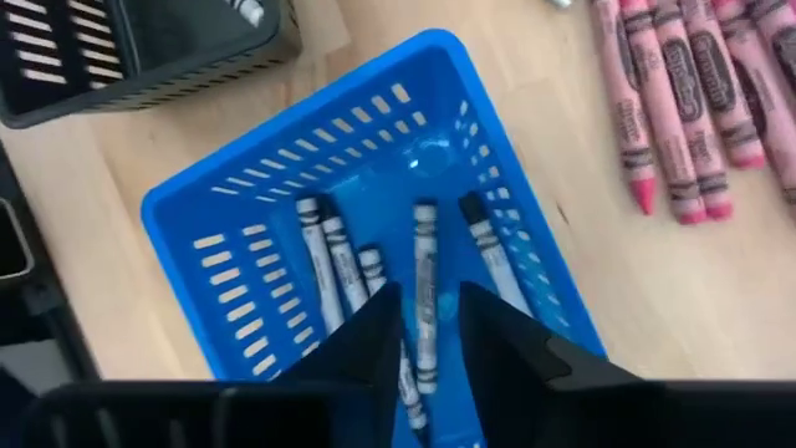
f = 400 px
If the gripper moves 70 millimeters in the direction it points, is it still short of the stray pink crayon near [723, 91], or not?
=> No
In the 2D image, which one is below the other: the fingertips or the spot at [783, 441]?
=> The spot at [783, 441]
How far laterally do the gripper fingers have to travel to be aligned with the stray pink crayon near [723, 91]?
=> 10.0 centimeters right
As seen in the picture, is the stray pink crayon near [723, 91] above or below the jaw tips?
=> Above
